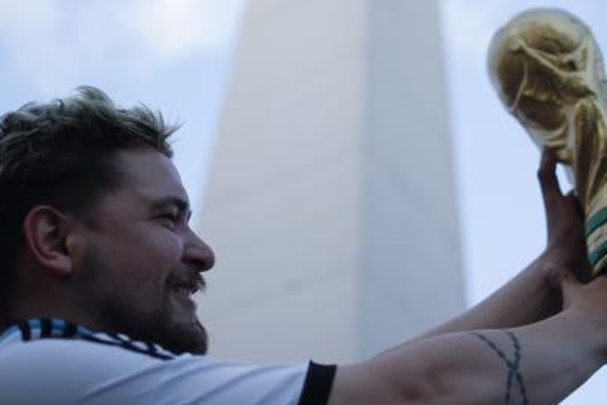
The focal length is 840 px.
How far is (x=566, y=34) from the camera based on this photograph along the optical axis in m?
1.32

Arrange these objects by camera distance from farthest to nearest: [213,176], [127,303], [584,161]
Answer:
[213,176]
[584,161]
[127,303]

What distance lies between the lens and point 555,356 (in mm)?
846

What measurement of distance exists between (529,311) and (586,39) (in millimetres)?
462

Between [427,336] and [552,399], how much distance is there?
15cm

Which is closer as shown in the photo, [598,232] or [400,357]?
[400,357]

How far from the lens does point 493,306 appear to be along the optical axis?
122cm

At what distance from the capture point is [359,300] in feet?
11.2

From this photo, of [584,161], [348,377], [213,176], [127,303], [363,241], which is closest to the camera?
[348,377]

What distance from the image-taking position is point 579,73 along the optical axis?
1276mm

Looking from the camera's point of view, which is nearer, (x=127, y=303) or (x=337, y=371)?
(x=337, y=371)

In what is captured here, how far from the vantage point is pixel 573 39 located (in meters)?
1.32

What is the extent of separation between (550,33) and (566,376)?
67cm

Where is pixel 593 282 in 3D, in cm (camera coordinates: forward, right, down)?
(103, 36, 10)

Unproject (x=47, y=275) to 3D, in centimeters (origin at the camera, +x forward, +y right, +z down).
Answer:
(96, -28, 8)

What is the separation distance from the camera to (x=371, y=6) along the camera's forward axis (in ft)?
15.2

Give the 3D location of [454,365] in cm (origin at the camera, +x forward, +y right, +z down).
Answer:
(77, 14, 14)

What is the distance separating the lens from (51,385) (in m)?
0.72

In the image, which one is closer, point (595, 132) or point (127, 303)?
point (127, 303)

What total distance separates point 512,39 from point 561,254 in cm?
36

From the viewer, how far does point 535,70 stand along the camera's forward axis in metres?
1.31

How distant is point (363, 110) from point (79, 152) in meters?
3.14

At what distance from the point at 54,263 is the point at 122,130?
0.63 feet
